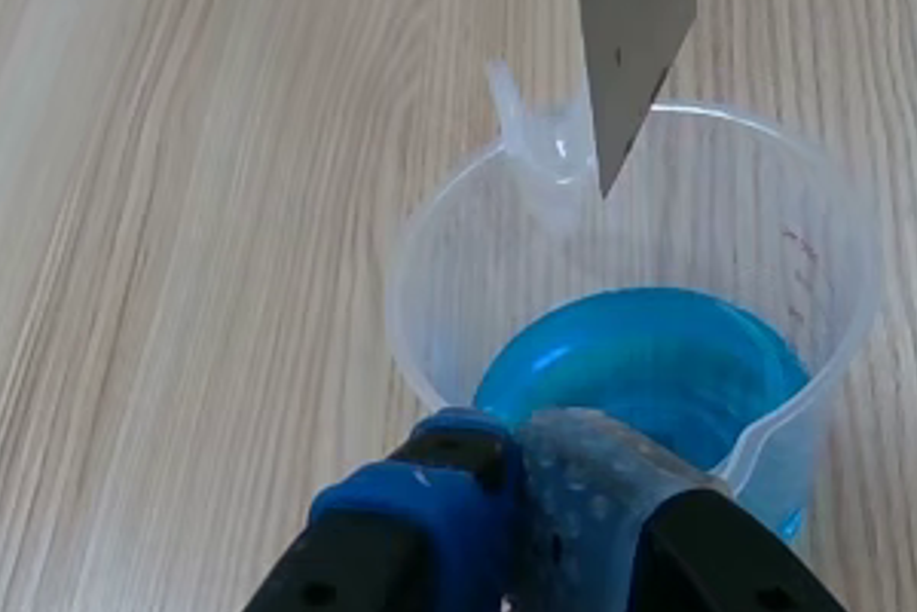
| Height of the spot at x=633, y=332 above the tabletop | 4 cm |
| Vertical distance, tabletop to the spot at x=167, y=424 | 0 cm |
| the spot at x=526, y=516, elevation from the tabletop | 15 cm |
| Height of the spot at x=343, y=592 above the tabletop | 18 cm |
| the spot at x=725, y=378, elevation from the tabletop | 4 cm |
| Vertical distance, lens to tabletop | 26 cm |
